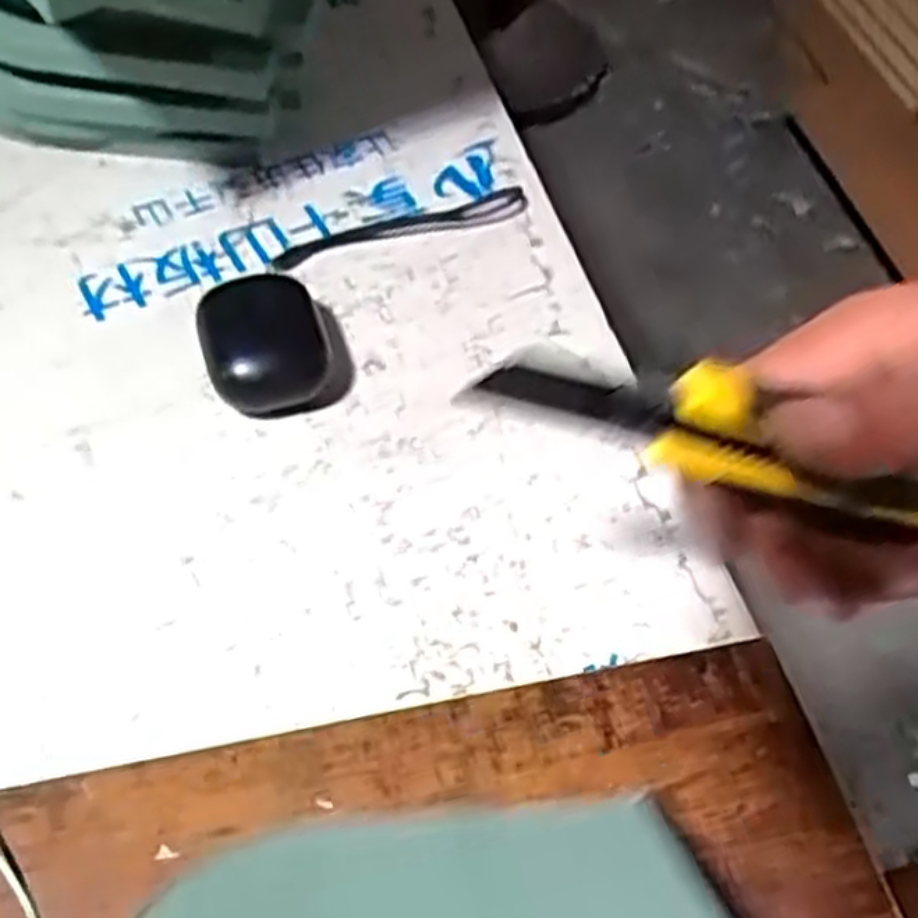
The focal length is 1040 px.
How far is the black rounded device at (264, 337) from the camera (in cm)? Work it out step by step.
Edge pixels: (264, 273), (264, 418)
Actual size ≈ 6.0 cm
Size in pixels = 418 − 273 = 145 px
Depth = focal length × actual size / size in pixels = 1040 × 6.0 / 145 = 43.0 cm
